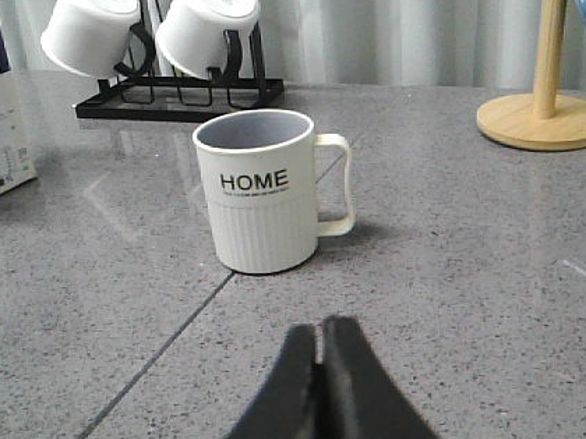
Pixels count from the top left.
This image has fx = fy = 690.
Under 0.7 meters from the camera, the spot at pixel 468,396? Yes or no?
Yes.

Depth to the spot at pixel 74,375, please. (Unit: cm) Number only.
40.9

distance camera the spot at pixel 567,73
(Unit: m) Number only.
0.787

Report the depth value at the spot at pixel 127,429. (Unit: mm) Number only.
366

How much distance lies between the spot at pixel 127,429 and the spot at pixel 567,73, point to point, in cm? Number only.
64.7

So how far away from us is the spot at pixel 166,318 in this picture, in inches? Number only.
17.7

